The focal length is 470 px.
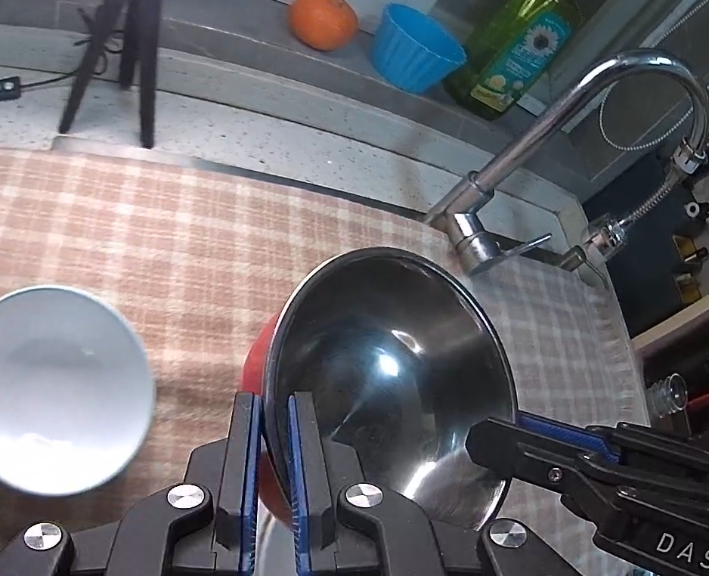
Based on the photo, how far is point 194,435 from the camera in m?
0.275

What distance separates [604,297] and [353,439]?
62.5 cm

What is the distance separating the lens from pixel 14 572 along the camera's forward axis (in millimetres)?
47

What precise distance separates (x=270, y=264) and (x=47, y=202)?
183mm

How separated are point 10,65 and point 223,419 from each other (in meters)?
0.425

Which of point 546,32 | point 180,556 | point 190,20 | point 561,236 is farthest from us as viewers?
point 561,236

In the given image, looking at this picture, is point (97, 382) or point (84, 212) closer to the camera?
point (97, 382)

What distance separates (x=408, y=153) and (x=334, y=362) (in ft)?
1.556

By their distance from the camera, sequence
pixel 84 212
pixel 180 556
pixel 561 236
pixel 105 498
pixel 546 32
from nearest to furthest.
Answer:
pixel 180 556, pixel 105 498, pixel 84 212, pixel 546 32, pixel 561 236

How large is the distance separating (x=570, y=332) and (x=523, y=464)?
454mm

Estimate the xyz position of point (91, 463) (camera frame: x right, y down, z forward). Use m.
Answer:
(-0.132, 0.092, 0.198)

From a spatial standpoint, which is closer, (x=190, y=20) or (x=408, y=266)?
(x=408, y=266)

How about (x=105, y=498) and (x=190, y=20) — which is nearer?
(x=105, y=498)

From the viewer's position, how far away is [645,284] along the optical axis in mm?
648

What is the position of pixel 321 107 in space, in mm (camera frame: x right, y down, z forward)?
(-33, -206, 504)

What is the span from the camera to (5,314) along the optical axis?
0.630ft

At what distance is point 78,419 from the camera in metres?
0.222

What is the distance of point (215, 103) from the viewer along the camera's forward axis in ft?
1.537

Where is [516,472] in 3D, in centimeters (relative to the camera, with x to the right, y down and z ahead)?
(6.2, 6.7, 15.6)

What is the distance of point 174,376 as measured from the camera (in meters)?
0.276

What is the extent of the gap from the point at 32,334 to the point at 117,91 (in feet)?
1.031

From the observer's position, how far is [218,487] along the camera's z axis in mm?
81

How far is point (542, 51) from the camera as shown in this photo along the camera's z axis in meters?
0.485
